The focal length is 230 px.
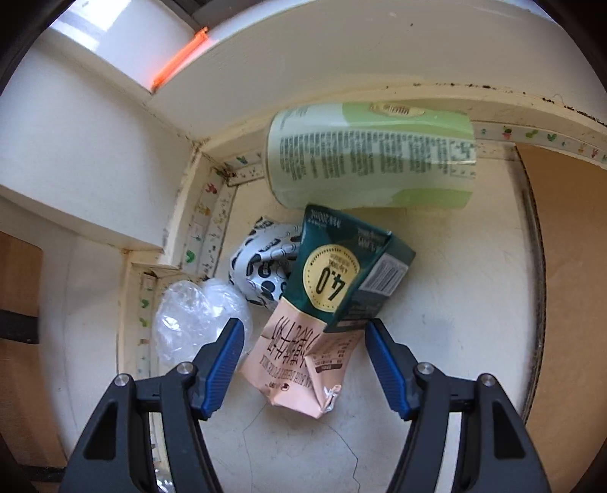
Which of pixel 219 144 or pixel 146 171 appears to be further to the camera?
pixel 219 144

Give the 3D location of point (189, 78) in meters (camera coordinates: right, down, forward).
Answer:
(-0.080, -0.126, 0.109)

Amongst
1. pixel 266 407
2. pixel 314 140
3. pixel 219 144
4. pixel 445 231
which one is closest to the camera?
pixel 314 140

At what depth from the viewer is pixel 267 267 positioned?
0.131m

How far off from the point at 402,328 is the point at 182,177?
0.673 feet

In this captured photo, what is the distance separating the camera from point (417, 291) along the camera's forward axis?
12.0cm

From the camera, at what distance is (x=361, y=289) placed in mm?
96

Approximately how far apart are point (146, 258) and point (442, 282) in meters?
0.235

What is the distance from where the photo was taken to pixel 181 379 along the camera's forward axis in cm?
6.6

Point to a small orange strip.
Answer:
(178, 63)

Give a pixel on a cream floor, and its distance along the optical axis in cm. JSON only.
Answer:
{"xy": [468, 328], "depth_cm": 10.2}

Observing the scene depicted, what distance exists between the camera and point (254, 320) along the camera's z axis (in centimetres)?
16.0

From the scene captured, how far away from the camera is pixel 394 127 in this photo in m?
0.085

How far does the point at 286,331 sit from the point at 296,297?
17 mm

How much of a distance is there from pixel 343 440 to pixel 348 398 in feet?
0.107

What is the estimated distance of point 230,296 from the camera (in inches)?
5.17

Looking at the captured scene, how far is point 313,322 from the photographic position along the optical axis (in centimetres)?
10.5

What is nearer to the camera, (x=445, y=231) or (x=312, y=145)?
(x=312, y=145)

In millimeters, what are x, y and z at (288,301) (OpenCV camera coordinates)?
(-7, 20, 112)
